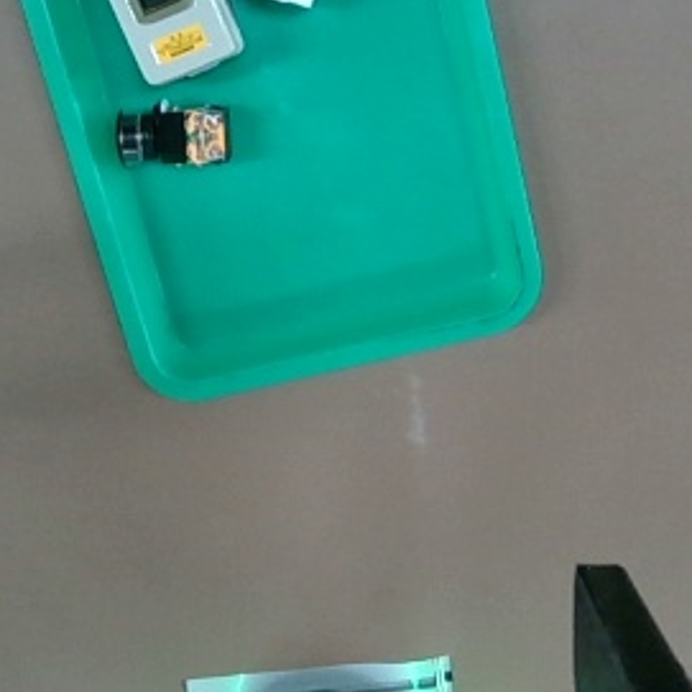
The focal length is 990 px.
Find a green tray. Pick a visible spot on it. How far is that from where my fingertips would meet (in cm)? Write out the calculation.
Where the fingertips would meet: at (288, 587), depth: about 16.4 cm
Green tray: at (361, 233), depth: about 63.3 cm
Ahead = object depth - fingertip depth = 63.3 - 16.4 = 46.9 cm
Right of the fingertips: about 1.7 cm
Down from the fingertips: about -4.9 cm
Total distance = sqrt(ahead^2 + right^2 + down^2) = sqrt(46.9^2 + 1.7^2 + (-4.9)^2) = 47.2 cm
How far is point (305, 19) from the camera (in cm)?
60.3
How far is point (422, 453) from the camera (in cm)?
66.9
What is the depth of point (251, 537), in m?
0.684
